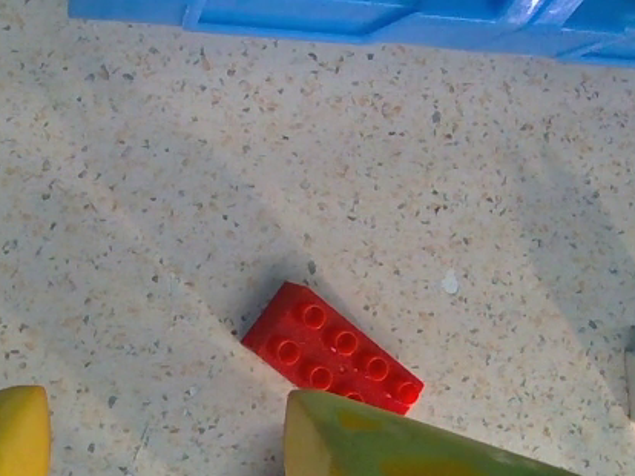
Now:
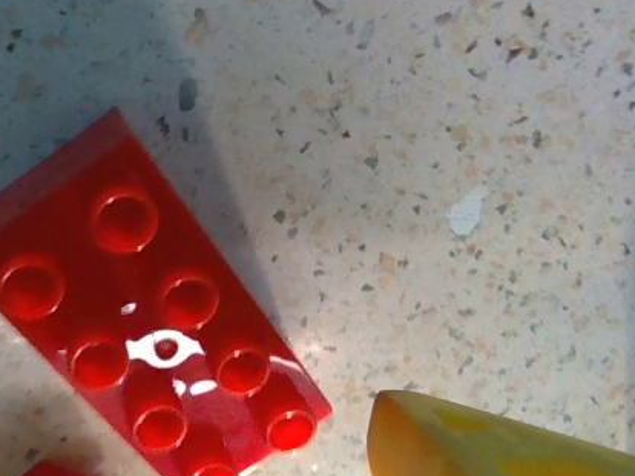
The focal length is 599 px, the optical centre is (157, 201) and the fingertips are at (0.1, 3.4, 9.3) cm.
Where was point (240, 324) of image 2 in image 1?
[369, 350]
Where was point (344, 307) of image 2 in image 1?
[413, 343]
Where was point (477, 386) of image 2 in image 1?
[500, 370]
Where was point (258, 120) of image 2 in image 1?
[342, 269]
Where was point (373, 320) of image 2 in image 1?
[429, 346]
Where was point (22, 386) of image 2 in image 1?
[278, 422]
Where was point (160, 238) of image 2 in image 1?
[328, 321]
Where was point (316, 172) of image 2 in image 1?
[375, 283]
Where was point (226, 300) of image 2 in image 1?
[361, 340]
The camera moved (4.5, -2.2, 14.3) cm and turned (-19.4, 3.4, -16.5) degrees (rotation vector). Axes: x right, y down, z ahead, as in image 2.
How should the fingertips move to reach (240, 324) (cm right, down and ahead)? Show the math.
Match in image 1: (369, 350)
Lens distortion: small
With the camera's turn undone = (369, 350) rotated by (19.4, -3.4, 16.5) degrees = (303, 192)
Disparity in y = 192 − 324 = -132 px
Pixels from centre = 192 − 201 = -9 px
Depth = (focal length × move down − pixels from centre × move ahead) / disparity = (599 × (-2.2) − (-9) × 14.3) / (-132) = (-1317.8 − (-128.7)) / (-132) = -1189.1 / (-132) = 9.0 cm
Right of the camera = (x − centre x) × depth / focal length = (240 − 157) × 9.0 / 599 = 1.2 cm
Down from the camera = (y − centre y) × depth / focal length = (324 − 201) × 9.0 / 599 = 1.8 cm
Offset = (right, down, depth) − fingertips = (1.2, 1.8, 9.0) − (0.1, 3.4, 9.3) = (1.1, -1.6, -0.3) cm
Would closing now pinch that exact spot? maybe
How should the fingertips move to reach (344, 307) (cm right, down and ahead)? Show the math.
Match in image 1: (413, 343)
Lens distortion: small
With the camera's turn undone = (413, 343) rotated by (19.4, -3.4, 16.5) degrees = (344, 197)
Disparity in y = 197 − 307 = -110 px
Pixels from centre = 197 − 201 = -4 px
Depth = (focal length × move down − pixels from centre × move ahead) / disparity = (599 × (-2.2) − (-4) × 14.3) / (-110) = (-1317.8 − (-57.2)) / (-110) = -1260.6 / (-110) = 11.5 cm
Right of the camera = (x − centre x) × depth / focal length = (344 − 157) × 11.5 / 599 = 3.6 cm
Down from the camera = (y − centre y) × depth / focal length = (307 − 201) × 11.5 / 599 = 2.0 cm
Offset = (right, down, depth) − fingertips = (3.6, 2.0, 11.5) − (0.1, 3.4, 9.3) = (3.5, -1.4, 2.2) cm
Would closing now pinch that exact spot? no
